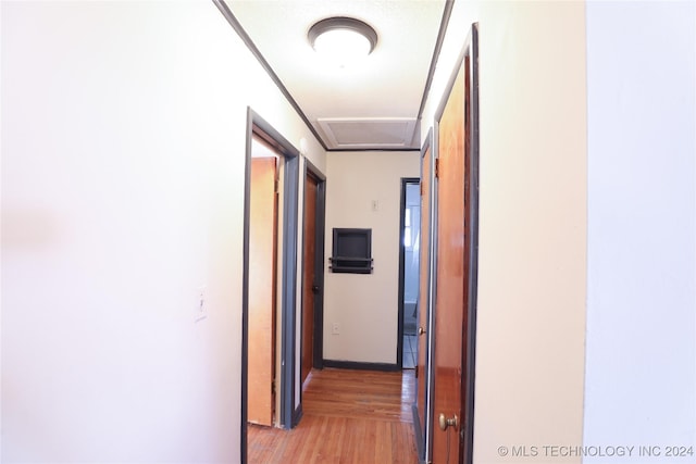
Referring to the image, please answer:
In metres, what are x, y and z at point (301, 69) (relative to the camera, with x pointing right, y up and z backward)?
(-0.27, 0.95, -1.71)

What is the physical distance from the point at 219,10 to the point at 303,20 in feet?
1.16

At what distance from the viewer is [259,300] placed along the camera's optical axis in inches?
87.7

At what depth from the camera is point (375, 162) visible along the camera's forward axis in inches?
130

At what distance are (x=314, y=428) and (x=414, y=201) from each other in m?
4.10

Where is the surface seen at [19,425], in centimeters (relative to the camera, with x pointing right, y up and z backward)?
(-64, -38, -57)

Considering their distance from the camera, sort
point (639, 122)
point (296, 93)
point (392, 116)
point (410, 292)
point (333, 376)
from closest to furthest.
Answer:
point (639, 122) → point (296, 93) → point (392, 116) → point (333, 376) → point (410, 292)

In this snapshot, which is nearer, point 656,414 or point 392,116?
point 656,414

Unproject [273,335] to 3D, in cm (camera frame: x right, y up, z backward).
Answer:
(-56, -78, -221)

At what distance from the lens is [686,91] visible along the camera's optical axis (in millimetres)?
365

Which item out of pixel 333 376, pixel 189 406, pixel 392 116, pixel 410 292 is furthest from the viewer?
pixel 410 292

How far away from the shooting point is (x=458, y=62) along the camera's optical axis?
102 cm

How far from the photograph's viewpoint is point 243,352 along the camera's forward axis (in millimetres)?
1435

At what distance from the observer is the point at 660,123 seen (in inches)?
14.4

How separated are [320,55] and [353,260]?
7.00 ft

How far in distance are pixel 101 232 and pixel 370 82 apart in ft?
5.44

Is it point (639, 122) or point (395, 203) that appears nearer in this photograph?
point (639, 122)

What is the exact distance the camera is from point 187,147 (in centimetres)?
103

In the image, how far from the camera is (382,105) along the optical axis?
220 centimetres

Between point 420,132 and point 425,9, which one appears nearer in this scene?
point 425,9

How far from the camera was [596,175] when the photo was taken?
1.23 ft

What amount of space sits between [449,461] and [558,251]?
3.39 feet

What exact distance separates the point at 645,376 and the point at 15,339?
40.5 inches
